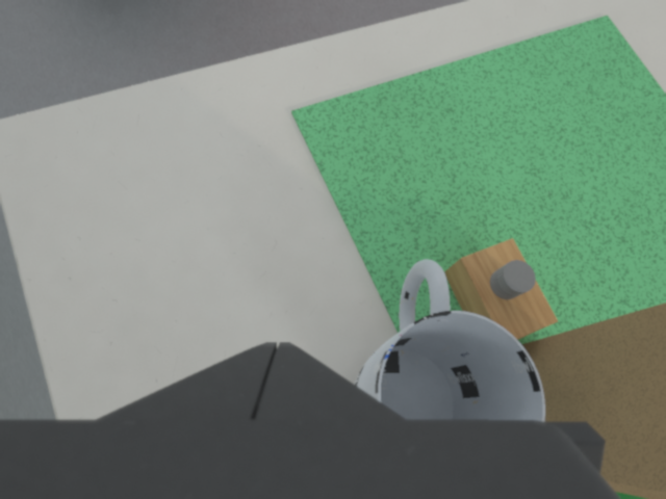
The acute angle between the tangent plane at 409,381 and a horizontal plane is 0 deg.
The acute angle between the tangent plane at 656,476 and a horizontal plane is 90 deg.
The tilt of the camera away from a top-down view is 21 deg.
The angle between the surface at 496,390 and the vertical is 2 deg.
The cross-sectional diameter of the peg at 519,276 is 2.1 centimetres.
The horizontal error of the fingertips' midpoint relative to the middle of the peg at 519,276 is 16.1 centimetres.
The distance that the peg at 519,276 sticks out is 1.9 centimetres.
